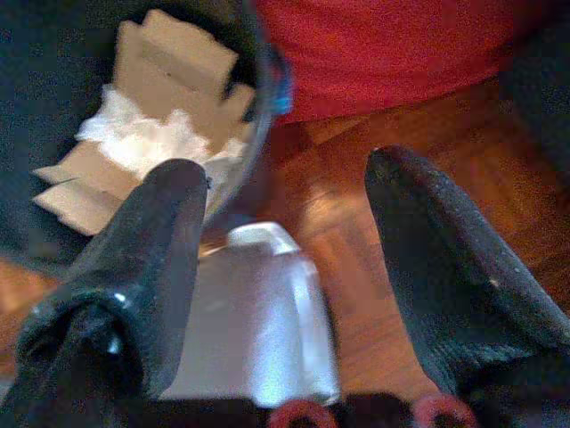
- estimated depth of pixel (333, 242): 52.3 centimeters
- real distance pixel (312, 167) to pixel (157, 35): 26.9 centimeters
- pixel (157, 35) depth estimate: 38.0 centimeters
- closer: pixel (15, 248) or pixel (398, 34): pixel (15, 248)
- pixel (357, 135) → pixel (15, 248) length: 43.3 centimeters
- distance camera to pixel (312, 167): 54.3 centimeters
